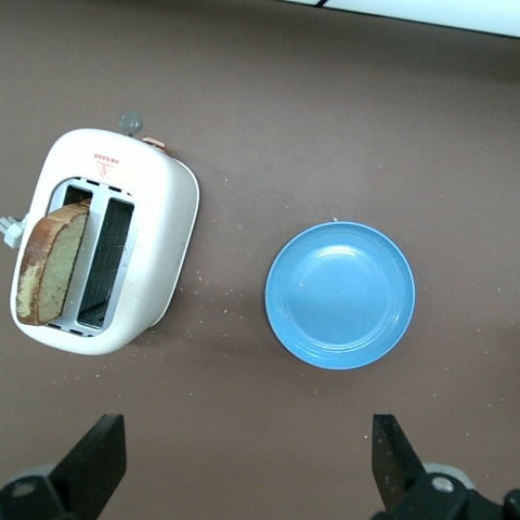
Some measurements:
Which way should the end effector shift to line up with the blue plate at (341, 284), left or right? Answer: My answer: right.
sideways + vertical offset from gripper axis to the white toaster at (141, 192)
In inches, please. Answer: Shift 4.7 inches to the left and 4.3 inches up.
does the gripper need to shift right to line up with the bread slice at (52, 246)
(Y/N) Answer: N.
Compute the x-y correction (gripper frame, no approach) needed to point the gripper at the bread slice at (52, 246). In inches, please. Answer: The sideways and vertical offset from the gripper's axis to the bread slice at (52, 246) is 6.8 inches to the left and 2.4 inches up.
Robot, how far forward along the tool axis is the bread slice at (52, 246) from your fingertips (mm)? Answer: Still 184 millimetres.
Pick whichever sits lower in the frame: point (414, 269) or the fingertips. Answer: In the frame, the fingertips appear lower than point (414, 269).
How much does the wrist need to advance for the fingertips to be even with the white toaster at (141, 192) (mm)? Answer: It's 244 millimetres.
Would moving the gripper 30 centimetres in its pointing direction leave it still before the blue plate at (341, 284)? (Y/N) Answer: Y.
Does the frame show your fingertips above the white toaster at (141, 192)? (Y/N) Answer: N.
